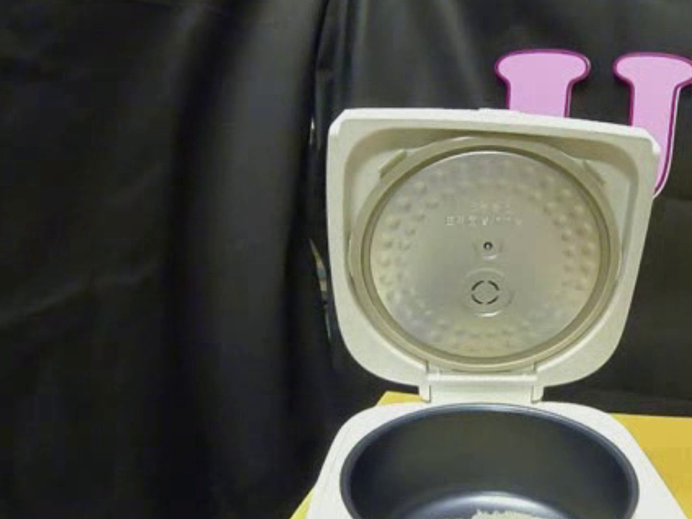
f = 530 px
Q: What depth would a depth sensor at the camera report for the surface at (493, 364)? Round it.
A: Close to 0.39 m.
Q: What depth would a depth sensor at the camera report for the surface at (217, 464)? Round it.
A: Close to 0.73 m.
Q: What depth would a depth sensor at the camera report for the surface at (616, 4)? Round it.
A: Close to 0.61 m.
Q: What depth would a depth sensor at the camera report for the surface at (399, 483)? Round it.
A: Close to 0.35 m.
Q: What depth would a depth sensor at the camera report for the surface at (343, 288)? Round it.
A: Close to 0.38 m.
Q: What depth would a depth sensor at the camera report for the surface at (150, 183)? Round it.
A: Close to 0.61 m.
